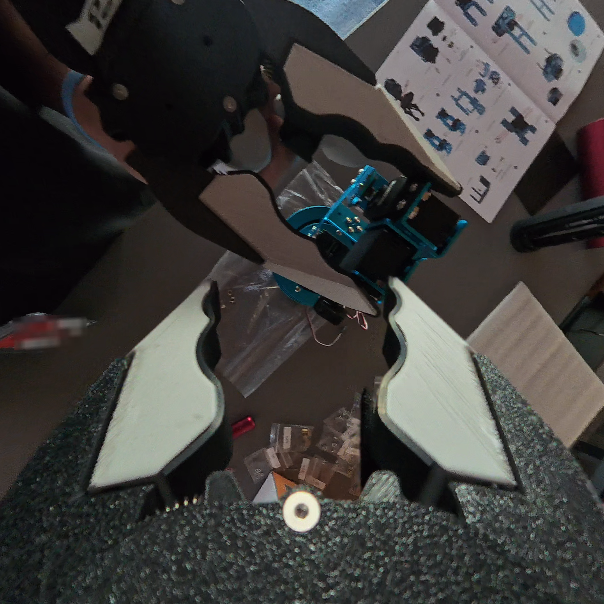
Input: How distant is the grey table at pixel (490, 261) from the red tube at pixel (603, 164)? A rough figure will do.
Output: 232mm
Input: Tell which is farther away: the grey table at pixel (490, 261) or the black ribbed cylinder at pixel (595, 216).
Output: the grey table
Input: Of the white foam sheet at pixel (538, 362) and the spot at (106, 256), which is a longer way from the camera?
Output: the white foam sheet at pixel (538, 362)
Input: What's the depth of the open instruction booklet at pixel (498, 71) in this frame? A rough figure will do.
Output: 509mm
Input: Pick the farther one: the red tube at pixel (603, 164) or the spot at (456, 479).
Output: the red tube at pixel (603, 164)
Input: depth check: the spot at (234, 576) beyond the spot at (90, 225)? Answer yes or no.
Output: no
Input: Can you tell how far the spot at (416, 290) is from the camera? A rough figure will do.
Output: 488mm
